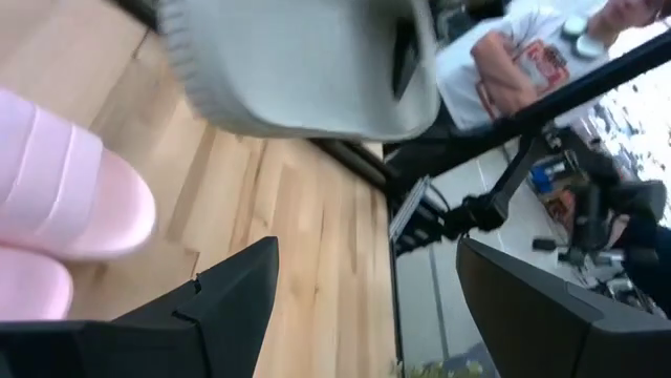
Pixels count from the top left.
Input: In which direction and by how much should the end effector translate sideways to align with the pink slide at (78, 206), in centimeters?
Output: Maybe 19.4 centimeters to the left.
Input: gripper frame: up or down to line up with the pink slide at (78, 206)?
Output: Move the gripper down.
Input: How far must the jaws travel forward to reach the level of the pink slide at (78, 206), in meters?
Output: 0.121 meters or so.
